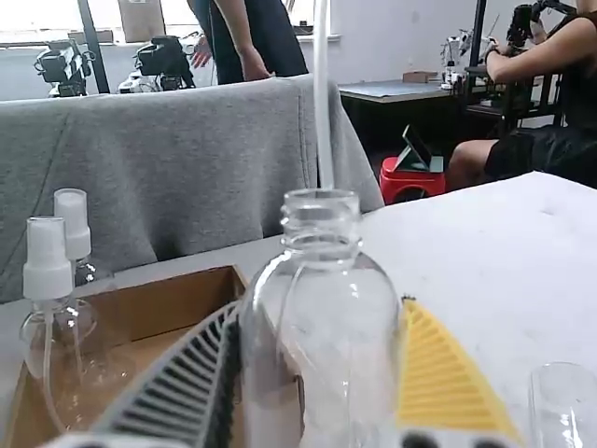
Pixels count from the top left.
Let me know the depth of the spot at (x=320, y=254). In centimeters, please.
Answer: 9.7 centimeters
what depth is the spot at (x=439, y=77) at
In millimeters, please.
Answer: 2081 millimeters
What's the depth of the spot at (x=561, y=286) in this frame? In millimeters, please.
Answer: 400 millimeters
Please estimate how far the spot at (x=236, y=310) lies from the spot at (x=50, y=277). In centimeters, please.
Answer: 16.4 centimeters
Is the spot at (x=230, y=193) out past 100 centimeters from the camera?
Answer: No
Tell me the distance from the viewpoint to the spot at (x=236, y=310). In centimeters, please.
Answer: 11.6 centimeters
